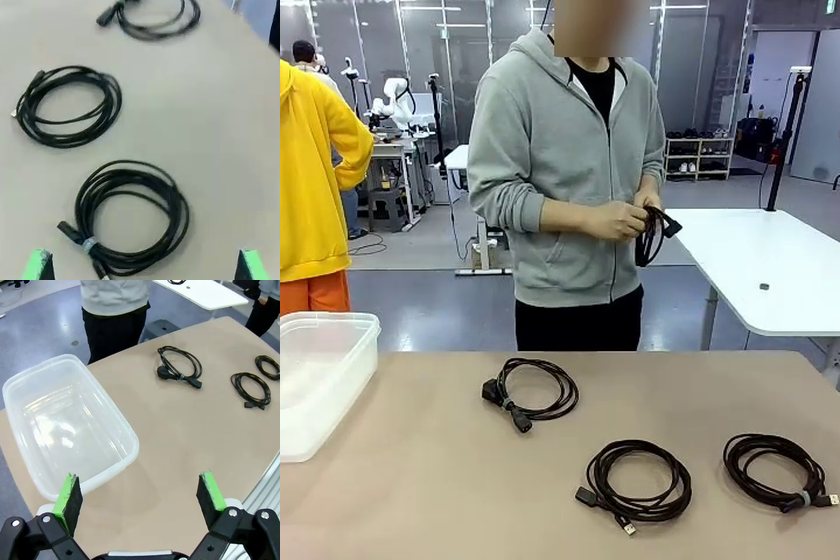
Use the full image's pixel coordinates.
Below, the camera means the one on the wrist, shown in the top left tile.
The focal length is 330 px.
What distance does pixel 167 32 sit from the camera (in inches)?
24.11

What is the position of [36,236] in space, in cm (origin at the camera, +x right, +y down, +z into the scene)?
(-13.1, 12.0, 38.8)

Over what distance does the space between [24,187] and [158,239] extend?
0.196m

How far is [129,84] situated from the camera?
53.3 centimetres

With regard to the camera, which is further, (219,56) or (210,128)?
(219,56)

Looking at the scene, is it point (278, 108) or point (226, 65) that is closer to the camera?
point (278, 108)

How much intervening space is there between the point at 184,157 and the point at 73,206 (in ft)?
0.540

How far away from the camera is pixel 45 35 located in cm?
62.8

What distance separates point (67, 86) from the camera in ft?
1.762

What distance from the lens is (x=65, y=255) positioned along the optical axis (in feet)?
1.227

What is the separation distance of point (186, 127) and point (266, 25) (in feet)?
6.466

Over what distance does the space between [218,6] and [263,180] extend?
415 mm

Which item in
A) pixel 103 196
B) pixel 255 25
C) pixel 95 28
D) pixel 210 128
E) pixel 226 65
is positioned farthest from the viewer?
pixel 255 25

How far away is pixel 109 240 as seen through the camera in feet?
1.262

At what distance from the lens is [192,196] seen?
1.362ft

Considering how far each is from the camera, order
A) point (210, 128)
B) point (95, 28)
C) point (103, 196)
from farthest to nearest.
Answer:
point (95, 28) > point (210, 128) > point (103, 196)

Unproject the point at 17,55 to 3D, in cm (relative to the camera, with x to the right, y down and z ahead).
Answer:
(-23.4, -16.7, 59.5)

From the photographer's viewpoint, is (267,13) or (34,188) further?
(267,13)

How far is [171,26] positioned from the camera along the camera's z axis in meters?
0.620

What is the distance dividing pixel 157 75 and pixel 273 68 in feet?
0.688

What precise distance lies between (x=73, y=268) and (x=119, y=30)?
44.8 cm

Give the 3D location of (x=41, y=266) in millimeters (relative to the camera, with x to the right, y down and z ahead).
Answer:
(-38, 47, 115)

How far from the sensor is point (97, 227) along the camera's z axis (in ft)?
1.293
